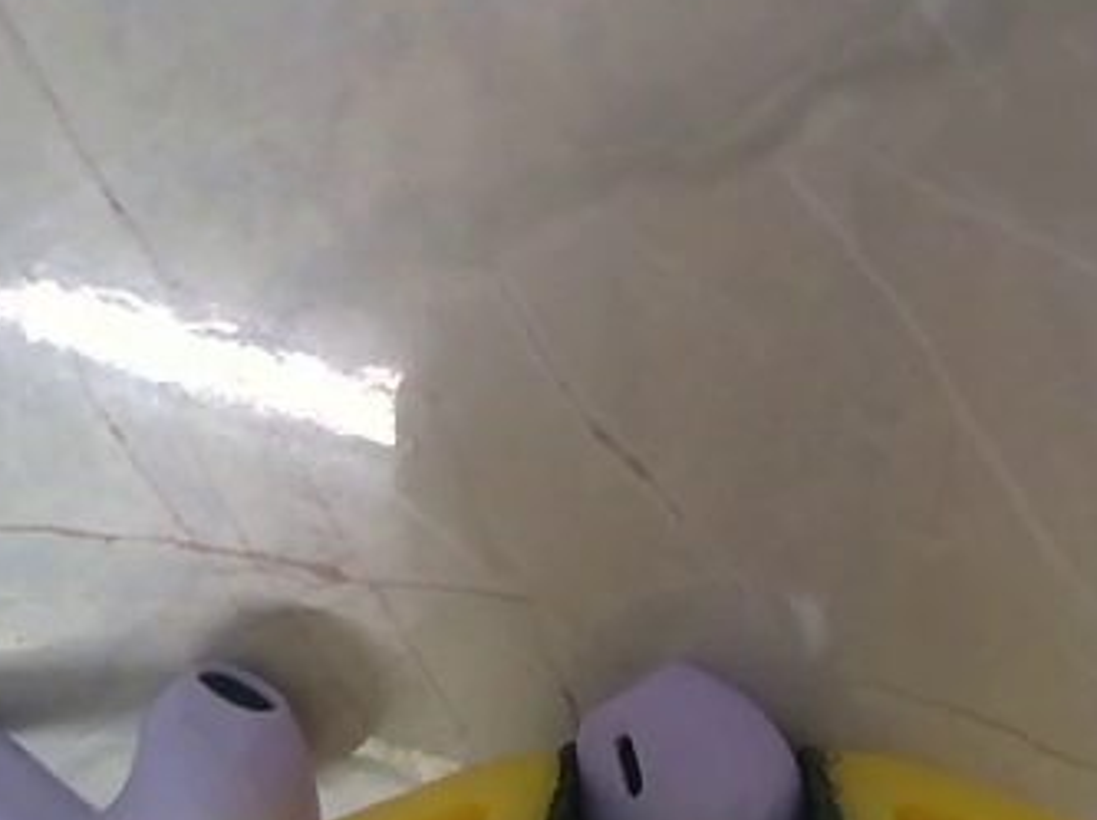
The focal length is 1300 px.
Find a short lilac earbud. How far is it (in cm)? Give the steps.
Location: (690, 772)
Endpoints: (589, 814), (798, 784)
Apparent size = sqrt((798 - 589)**2 + (814 - 784)**2) = 211 px
Physical size ~ 1.4 cm
Depth = focal length * physical size / apparent size = 1300 * 1.4 / 211 = 8.6 cm
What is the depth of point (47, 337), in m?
0.084
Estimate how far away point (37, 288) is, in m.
0.083
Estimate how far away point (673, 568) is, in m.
0.085
